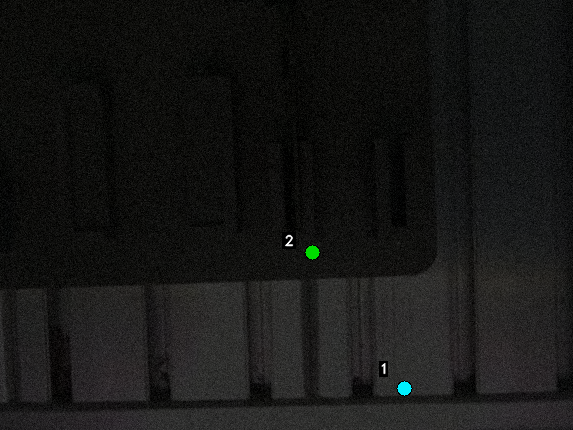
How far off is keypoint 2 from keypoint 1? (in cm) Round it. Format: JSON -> {"value_cm": 7}
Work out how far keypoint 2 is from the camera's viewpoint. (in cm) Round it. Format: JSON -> {"value_cm": 24}
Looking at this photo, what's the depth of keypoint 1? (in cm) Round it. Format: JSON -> {"value_cm": 25}
